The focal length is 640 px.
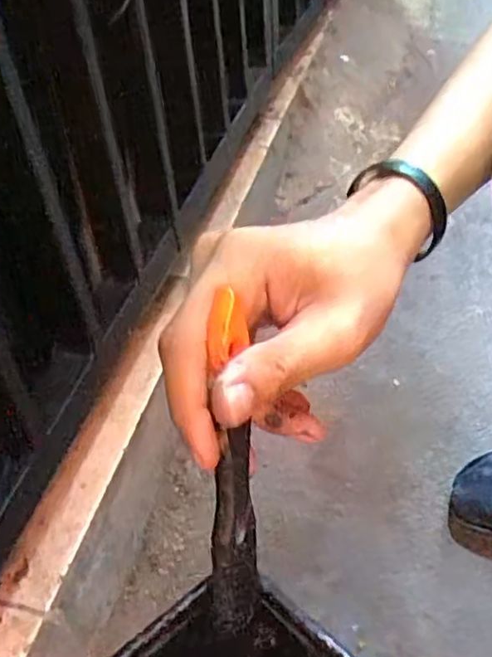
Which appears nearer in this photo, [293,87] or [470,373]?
[470,373]

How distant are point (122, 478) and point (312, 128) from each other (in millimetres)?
735

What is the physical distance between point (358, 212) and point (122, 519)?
39.3 cm

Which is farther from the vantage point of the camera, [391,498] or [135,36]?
[391,498]

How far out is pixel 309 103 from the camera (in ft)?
3.685

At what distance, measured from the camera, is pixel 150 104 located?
0.663 metres

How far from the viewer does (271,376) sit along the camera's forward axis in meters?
0.238

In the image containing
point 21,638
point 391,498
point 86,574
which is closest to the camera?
point 21,638

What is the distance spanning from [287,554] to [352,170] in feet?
2.239

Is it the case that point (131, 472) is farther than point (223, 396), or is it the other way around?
point (131, 472)

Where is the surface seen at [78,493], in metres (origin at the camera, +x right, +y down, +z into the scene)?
(-0.147, 0.145, 0.553)

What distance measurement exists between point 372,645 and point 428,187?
418 mm

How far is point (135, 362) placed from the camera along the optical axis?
67.9 centimetres

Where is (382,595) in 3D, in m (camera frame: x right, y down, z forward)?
(0.125, 0.245, 0.580)

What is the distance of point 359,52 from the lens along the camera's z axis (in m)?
1.366

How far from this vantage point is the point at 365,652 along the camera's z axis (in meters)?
0.547

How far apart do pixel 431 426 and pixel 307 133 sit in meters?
0.580

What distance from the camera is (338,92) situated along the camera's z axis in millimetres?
1208

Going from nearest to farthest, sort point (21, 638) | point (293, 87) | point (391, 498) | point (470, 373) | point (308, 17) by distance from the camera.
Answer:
1. point (21, 638)
2. point (391, 498)
3. point (470, 373)
4. point (293, 87)
5. point (308, 17)

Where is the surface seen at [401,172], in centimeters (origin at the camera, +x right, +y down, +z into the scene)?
(7.5, -7.6, 31.5)

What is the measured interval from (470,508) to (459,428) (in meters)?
0.125

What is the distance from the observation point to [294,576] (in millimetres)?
593

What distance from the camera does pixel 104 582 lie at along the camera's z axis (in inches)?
21.31
